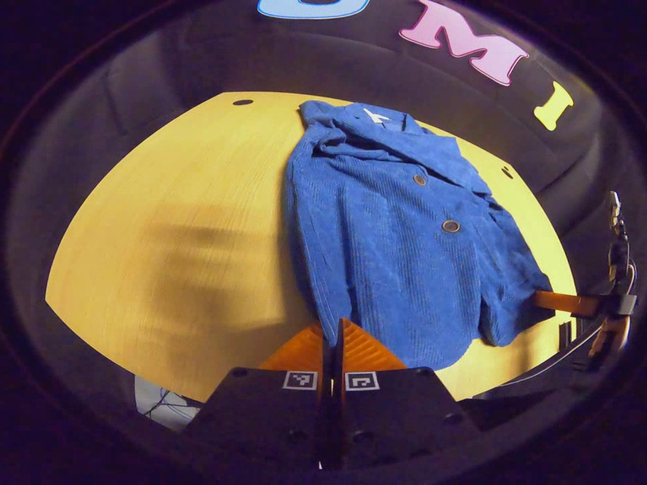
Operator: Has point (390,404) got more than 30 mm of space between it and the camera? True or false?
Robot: True
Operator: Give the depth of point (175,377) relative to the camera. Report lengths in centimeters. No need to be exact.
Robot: 11 cm
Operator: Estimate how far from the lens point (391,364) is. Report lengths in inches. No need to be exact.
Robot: 3 in
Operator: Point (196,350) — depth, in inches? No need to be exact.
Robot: 5 in
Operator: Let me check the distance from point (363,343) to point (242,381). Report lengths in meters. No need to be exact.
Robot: 0.07 m
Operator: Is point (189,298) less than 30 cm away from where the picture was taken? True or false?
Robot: True
